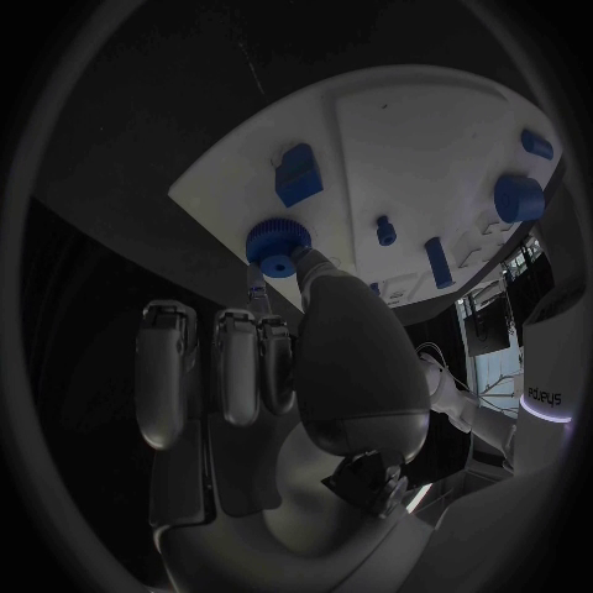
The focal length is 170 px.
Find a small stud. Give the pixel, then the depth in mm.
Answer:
[386,230], 101 mm

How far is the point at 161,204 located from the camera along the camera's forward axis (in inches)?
4.01

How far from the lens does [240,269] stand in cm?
19.6

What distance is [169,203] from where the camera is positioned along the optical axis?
0.339 feet

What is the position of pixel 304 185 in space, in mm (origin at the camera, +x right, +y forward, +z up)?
(6, 73, 42)

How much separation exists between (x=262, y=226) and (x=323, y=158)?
62mm

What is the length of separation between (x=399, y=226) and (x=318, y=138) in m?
0.08

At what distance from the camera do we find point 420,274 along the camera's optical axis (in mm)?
216

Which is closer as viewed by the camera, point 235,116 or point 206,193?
point 235,116

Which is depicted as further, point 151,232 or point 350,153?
point 151,232

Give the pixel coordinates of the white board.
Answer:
[222,185]

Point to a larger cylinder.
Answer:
[520, 199]

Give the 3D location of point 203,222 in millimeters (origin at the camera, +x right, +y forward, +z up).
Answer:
(-73, 119, 48)

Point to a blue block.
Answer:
(297,173)

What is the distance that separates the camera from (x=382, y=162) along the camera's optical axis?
71 millimetres

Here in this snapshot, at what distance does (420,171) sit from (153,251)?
24.5 centimetres

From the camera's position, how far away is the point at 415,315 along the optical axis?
47.6cm

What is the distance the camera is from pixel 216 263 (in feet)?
0.59

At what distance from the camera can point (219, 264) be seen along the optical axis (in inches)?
7.21

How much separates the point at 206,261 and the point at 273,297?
0.385ft

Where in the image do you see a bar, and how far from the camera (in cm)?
[440, 262], 11.4 cm

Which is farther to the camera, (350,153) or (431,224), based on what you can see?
(431,224)
